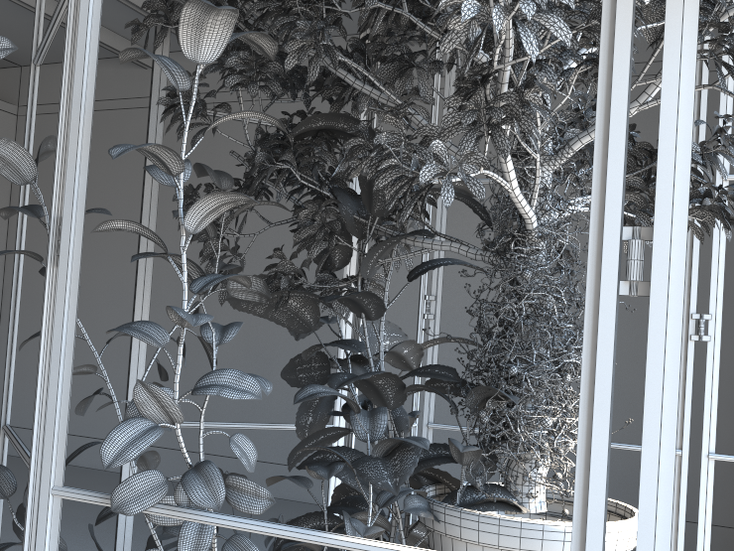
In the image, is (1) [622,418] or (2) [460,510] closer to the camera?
(2) [460,510]

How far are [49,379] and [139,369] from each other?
1147mm

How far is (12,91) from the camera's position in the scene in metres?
9.83

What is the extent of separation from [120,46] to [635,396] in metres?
5.76

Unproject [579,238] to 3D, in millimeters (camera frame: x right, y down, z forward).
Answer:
(1722, -295, 7245)

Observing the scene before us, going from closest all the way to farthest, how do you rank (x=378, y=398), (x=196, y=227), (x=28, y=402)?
(x=196, y=227) < (x=378, y=398) < (x=28, y=402)

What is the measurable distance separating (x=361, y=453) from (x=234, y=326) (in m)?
0.75

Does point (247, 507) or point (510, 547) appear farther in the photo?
point (510, 547)

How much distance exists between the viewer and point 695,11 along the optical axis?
54.9 inches

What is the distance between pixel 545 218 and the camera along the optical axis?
237cm

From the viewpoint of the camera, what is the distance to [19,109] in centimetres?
977

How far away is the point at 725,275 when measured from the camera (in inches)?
268

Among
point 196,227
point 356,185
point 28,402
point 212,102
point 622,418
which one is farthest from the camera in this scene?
point 28,402

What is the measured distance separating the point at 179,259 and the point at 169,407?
0.91 feet

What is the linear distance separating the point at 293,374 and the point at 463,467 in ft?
2.71

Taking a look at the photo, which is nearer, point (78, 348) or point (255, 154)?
point (255, 154)

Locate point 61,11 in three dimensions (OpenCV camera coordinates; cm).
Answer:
(-75, -65, 216)

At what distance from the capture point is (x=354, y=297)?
2491mm

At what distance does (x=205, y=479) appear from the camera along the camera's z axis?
5.25 feet

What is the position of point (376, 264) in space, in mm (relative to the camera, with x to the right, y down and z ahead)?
(27, -31, 2582)

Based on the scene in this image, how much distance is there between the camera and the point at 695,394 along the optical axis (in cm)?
679

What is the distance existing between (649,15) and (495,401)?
4.34ft

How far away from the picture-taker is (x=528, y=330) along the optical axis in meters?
2.27
